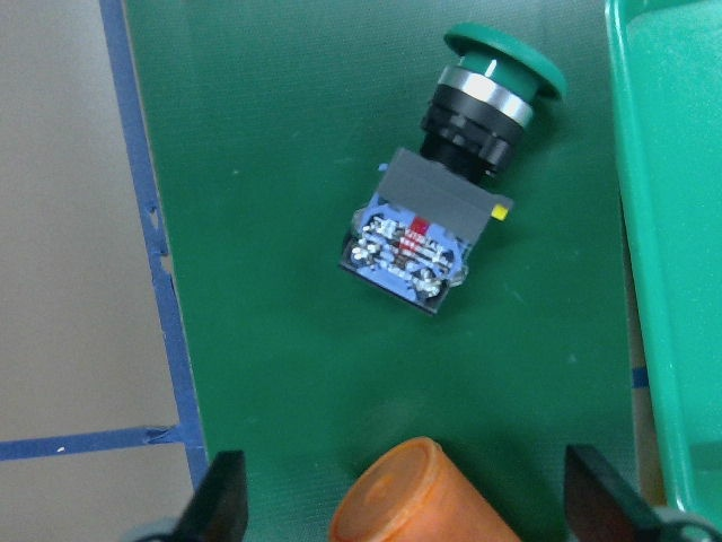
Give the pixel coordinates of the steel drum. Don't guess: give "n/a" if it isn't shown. n/a
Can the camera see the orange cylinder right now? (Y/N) Y
